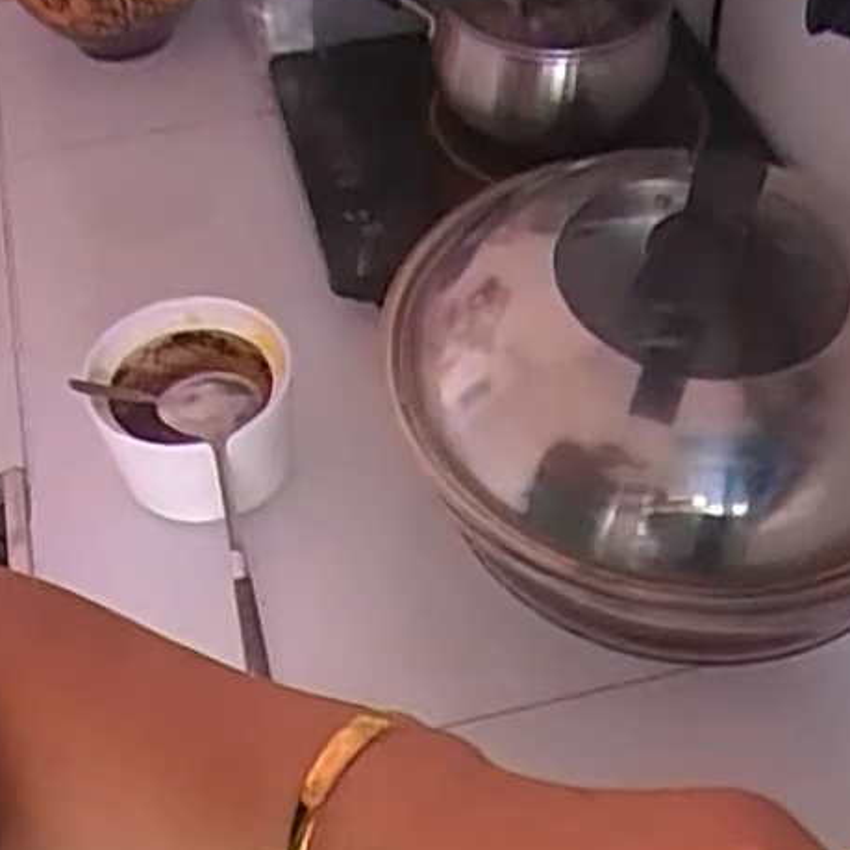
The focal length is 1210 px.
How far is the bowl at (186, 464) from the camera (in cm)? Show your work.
Opposite edges: (191, 295), (191, 525)
Real size ≈ 14.7 cm
Apparent size = 525 − 295 = 230 px
Distance from the camera = focal length × real size / apparent size = 1210 × 14.7 / 230 = 77.3 cm
